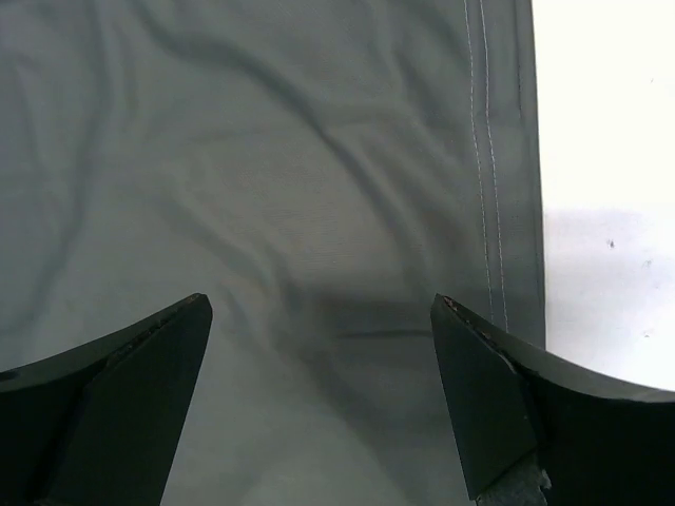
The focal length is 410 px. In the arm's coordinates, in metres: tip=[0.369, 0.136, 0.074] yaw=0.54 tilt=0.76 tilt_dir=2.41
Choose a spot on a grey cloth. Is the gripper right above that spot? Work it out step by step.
Grey cloth: at (314, 163)
Where the gripper would land: (357, 274)
Error right in the image ≈ -0.021 m
Error up in the image ≈ 0.054 m
Image right, in the arm's axes = (cos(yaw), sin(yaw)) = (cos(0.54), sin(0.54)) = (0.858, 0.514)
Image up, in the arm's axes = (-sin(yaw), cos(yaw)) = (-0.514, 0.858)
Move = error right × image right + error up × image up = -0.021 × (0.858, 0.514) + 0.054 × (-0.514, 0.858) = (-0.046, 0.036) m
New position = tip + move = (0.369, 0.136) + (-0.046, 0.036) = (0.323, 0.172) m
Distance to move = √((-0.046)² + 0.036²) = 0.058 m
Lined up (within 0.02 m)? 0.058 ≥ 0.02, so no
